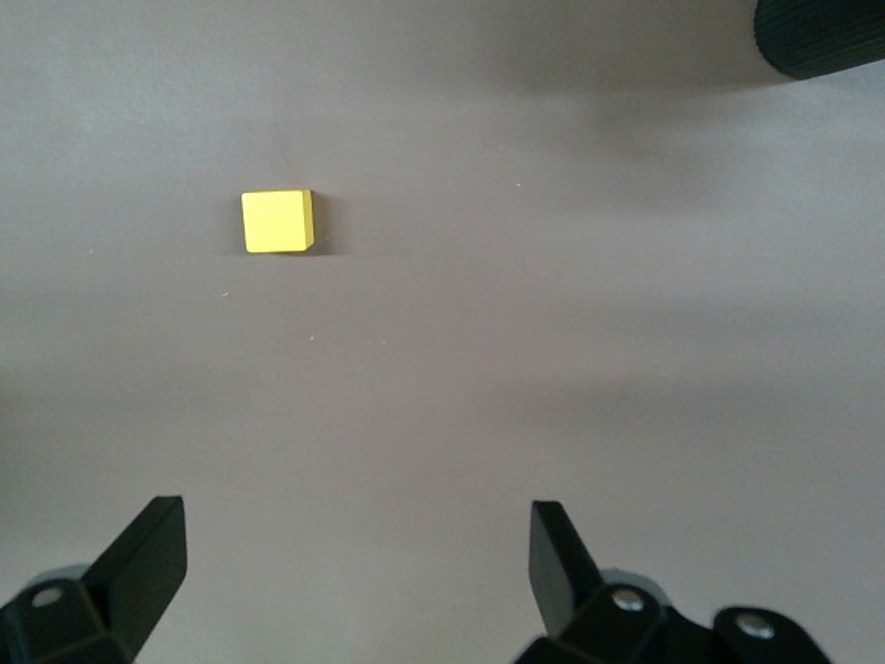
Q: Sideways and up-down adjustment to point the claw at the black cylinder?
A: The move is 28.8 cm to the right and 22.7 cm up.
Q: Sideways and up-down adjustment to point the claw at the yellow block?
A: The move is 8.5 cm to the left and 8.8 cm up.
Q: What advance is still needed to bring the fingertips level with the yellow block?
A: Roughly 32.7 cm ahead of the tips.
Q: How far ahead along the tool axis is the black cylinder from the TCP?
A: Roughly 24.1 cm.
